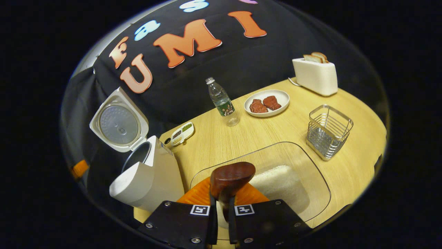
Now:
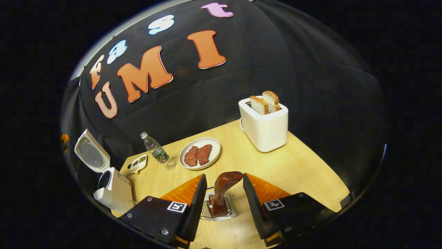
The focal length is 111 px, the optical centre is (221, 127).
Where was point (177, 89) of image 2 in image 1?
[225, 52]
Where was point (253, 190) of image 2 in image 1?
on the gripper
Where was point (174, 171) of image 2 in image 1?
[241, 125]
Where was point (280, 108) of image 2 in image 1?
[328, 62]
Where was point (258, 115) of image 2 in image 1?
[319, 63]
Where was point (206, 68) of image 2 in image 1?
[252, 37]
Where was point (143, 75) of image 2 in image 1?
[188, 41]
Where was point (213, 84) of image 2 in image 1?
[260, 50]
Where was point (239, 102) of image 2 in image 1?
[293, 60]
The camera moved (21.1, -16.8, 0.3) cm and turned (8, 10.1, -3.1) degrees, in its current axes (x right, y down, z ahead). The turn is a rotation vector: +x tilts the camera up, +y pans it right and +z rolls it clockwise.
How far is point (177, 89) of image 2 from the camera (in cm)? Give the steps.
In image 1: (225, 52)
Lens distortion: too large to triangulate
Estimated depth: about 56.7 cm
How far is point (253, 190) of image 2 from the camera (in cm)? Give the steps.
In image 1: it moves with the camera, so can't triangulate
Estimated depth: about 9.3 cm
